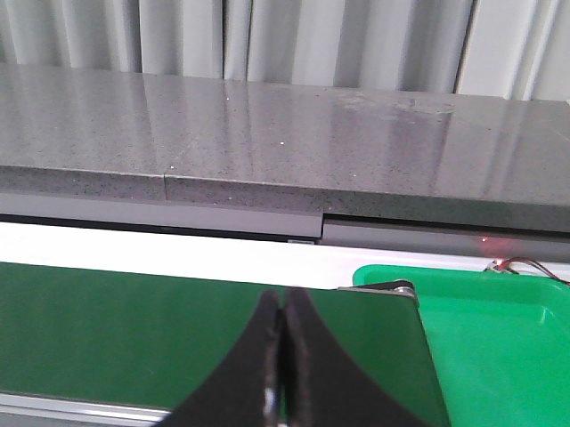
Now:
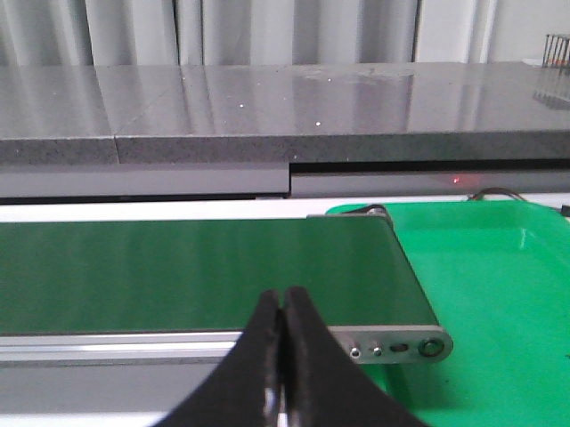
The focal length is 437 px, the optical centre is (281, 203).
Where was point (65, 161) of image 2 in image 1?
[117, 193]
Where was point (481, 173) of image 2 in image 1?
[510, 239]
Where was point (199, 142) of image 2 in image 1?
[240, 188]
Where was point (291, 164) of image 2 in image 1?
[325, 214]
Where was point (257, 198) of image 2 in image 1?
[289, 241]
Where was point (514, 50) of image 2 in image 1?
[559, 89]
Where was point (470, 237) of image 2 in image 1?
[492, 310]
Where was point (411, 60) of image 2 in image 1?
[453, 91]
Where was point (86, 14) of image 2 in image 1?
[139, 24]
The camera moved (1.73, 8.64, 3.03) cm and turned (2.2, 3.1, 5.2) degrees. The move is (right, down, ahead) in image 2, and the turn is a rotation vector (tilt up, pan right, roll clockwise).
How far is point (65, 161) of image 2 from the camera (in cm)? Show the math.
Match in image 1: (117, 193)
Lens distortion: small
With the camera's turn undone = (117, 193) rotated by (-2.2, -3.1, -5.2) degrees = (90, 226)
Disparity in y = 226 - 161 = 65 px
Pixels from centre = 226 - 203 = 23 px
Depth = (focal length * move down - pixels from centre * move ahead) / disparity = (437 * 8.64 - 23 * 3.03) / 65 = (3775.68 - 69.69) / 65 = 3705.99 / 65 = 57.0 cm
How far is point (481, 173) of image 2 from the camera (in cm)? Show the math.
Match in image 1: (510, 239)
Lens distortion: small
With the camera's turn undone = (510, 239) rotated by (-2.2, -3.1, -5.2) degrees = (484, 235)
Disparity in y = 235 - 173 = 62 px
Pixels from centre = 235 - 203 = 32 px
Depth = (focal length * move down - pixels from centre * move ahead) / disparity = (437 * 8.64 - 32 * 3.03) / 62 = (3775.68 - 96.96) / 62 = 3678.72 / 62 = 59.3 cm
